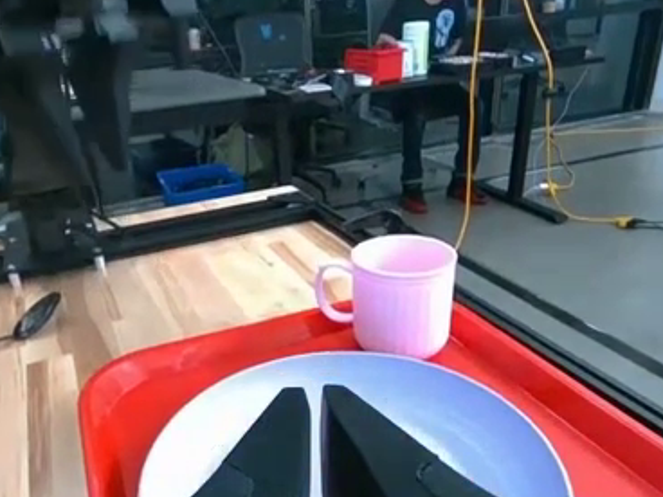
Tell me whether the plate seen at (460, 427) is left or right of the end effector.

right

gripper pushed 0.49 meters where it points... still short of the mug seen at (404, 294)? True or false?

False

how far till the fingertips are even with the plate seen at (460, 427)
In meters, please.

0.257

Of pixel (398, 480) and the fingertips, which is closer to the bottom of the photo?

Pixel (398, 480)

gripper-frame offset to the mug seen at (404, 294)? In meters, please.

right by 0.113, down by 0.104, forward by 0.361

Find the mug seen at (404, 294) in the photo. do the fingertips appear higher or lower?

Lower

